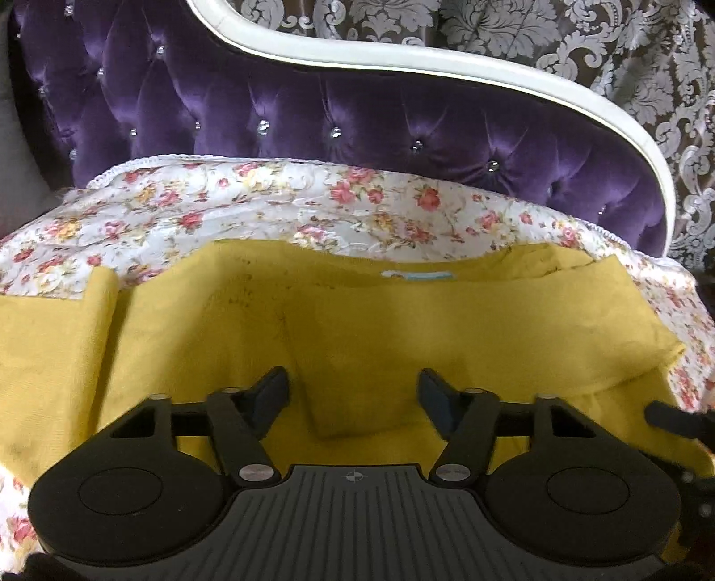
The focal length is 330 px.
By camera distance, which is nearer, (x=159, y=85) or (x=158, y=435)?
(x=158, y=435)

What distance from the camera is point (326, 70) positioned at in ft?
1.08

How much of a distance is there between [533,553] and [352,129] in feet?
1.31

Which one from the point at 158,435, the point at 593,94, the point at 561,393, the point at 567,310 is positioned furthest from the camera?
the point at 593,94

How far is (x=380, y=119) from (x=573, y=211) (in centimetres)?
27.7

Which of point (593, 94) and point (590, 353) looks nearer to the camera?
point (590, 353)

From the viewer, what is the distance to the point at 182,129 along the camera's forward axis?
349 mm

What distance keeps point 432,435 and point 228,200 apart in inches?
10.45

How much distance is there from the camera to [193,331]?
0.539 feet

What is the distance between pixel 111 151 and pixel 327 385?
443mm

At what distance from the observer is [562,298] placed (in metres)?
0.23

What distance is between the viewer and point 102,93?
283 mm

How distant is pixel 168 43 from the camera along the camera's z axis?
0.28 meters

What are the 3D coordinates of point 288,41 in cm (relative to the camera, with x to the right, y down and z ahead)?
(-8.1, -32.1, 31.8)

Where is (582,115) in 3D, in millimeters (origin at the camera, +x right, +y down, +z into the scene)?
(297, -237, 306)

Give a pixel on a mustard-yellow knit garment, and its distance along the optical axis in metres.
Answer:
[402,322], 0.193 metres

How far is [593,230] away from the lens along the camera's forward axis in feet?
1.08

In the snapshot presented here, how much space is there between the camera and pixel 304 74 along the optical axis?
1.083 ft
